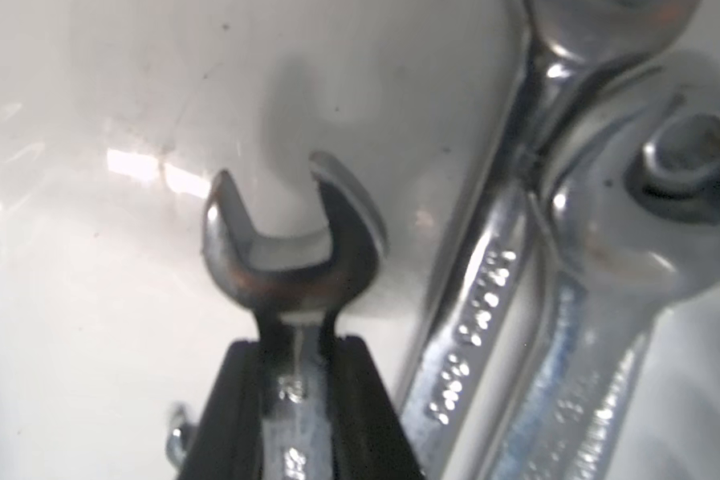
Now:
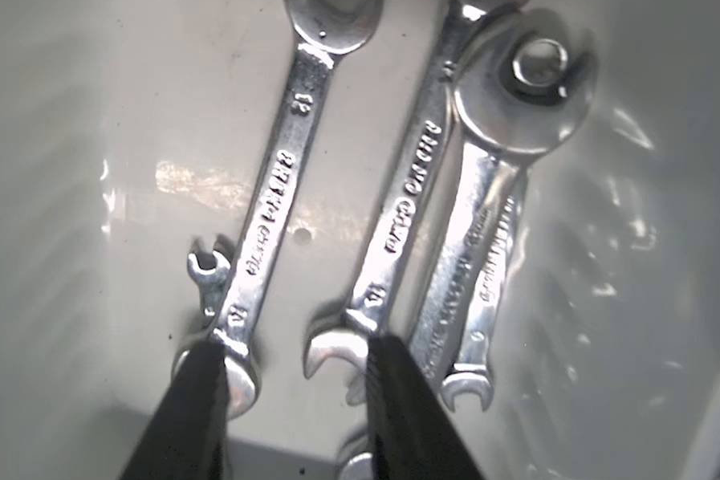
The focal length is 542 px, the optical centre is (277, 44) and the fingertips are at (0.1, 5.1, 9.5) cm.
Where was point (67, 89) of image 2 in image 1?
out of view
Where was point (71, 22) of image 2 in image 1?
out of view
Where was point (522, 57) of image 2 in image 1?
[659, 137]
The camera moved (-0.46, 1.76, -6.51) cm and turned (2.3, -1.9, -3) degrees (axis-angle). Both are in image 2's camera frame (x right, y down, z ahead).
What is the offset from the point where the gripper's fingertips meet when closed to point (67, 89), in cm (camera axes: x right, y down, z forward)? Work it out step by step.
Same point in image 1: out of view, so can't triangulate
Depth by eye ≈ 16.4 cm
Right of the camera = (x - centre x) · depth / focal length = (67 - 277) · 16.4 / 542 = -6.4 cm
Down from the camera = (y - centre y) · depth / focal length = (89 - 44) · 16.4 / 542 = 1.4 cm
From the fingertips = (right, down, depth) - fingertips = (-6.4, 1.4, 16.4) - (0.1, 5.1, 9.5) = (-6.5, -3.7, 6.9) cm
Between the fingers? no
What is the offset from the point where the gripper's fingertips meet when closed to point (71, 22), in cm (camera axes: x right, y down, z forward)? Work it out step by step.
Same point in image 1: out of view, so can't triangulate
Depth by eye ≈ 16.0 cm
Right of the camera = (x - centre x) · depth / focal length = (71 - 277) · 16.0 / 542 = -6.1 cm
Down from the camera = (y - centre y) · depth / focal length = (22 - 44) · 16.0 / 542 = -0.6 cm
From the fingertips = (right, down, depth) - fingertips = (-6.1, -0.6, 16.0) - (0.1, 5.1, 9.5) = (-6.2, -5.7, 6.5) cm
Between the fingers? no
